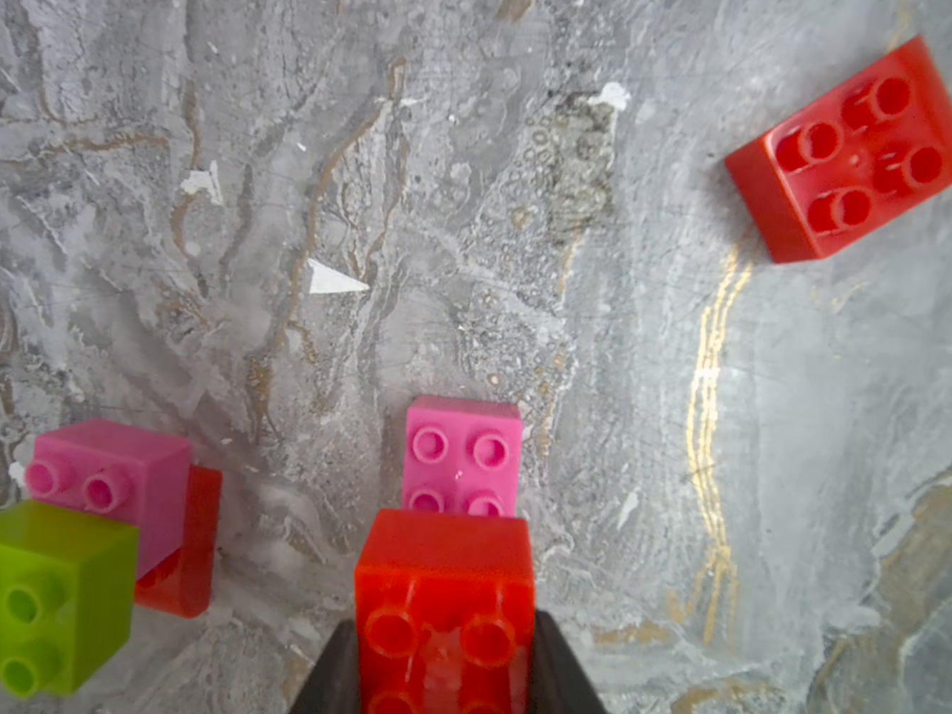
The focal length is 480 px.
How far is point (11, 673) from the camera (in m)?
0.10
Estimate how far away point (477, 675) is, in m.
0.08
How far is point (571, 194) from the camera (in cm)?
13.5
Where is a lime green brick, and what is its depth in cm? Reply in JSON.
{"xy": [38, 575], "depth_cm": 10.3}
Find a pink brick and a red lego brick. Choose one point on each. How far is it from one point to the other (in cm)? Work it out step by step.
Pink brick: pixel (110, 470), depth ≈ 11.9 cm
Red lego brick: pixel (848, 164), depth ≈ 11.2 cm
Offset across the image ≈ 19.0 cm
Depth offset = 11.9 − 11.2 = 0.7 cm
Straight-line distance = √(offset across the image² + depth offset²) = √(19.0² + 0.7²) = 19.0 cm
